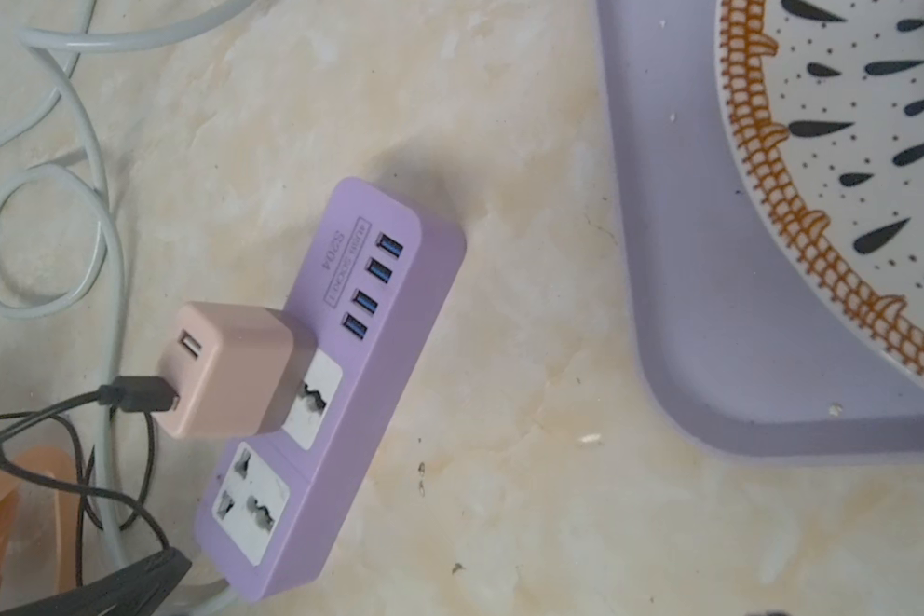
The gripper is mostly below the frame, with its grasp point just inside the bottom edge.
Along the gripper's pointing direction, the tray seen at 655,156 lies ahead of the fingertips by 14.1 cm.
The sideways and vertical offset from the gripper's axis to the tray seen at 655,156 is 5.9 cm to the right and 2.1 cm up.
